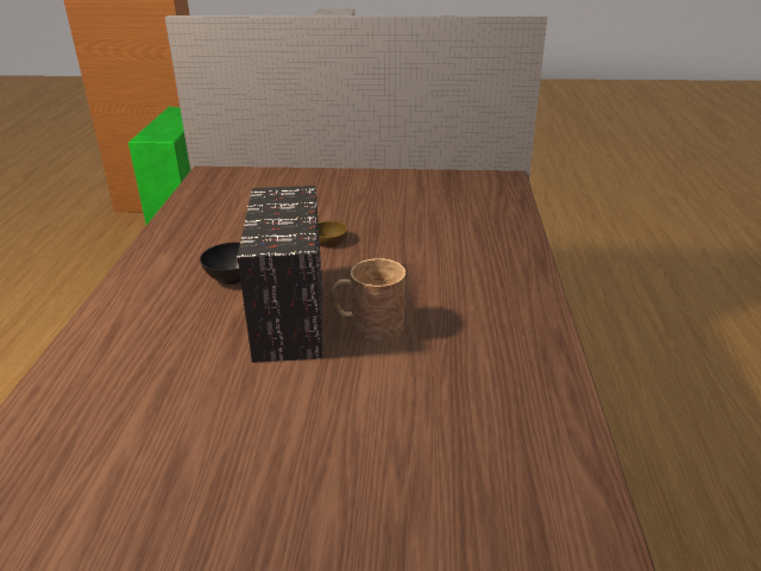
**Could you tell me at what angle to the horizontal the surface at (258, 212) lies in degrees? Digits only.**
0

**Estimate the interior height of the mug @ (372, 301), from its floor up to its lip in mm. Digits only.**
98

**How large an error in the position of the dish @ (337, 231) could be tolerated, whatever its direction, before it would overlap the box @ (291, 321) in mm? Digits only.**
102

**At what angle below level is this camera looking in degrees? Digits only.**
32

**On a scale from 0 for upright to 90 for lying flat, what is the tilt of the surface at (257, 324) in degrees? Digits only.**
0

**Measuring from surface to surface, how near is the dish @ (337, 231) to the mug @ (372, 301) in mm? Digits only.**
228

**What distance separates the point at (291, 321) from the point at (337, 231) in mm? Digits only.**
398

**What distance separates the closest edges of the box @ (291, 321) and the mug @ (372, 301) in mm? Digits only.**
16

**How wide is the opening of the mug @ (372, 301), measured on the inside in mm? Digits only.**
76

